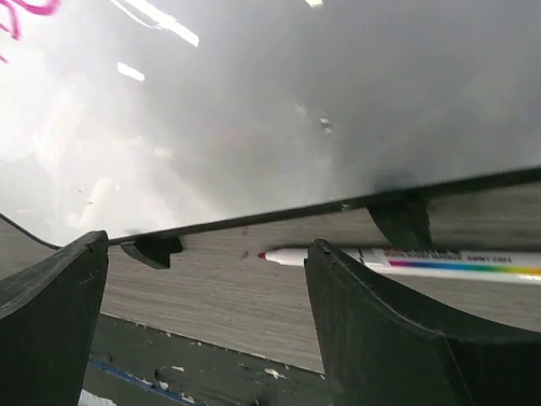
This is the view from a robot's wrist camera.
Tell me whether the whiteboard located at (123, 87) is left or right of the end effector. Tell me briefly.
Left, that's it.
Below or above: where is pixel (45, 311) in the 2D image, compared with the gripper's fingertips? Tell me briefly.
In the 2D image, pixel (45, 311) is below the gripper's fingertips.
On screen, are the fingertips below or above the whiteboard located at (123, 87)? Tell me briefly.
In the image, the fingertips are below the whiteboard located at (123, 87).
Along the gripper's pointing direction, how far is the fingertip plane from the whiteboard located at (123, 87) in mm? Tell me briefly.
41 mm from the fingertips.
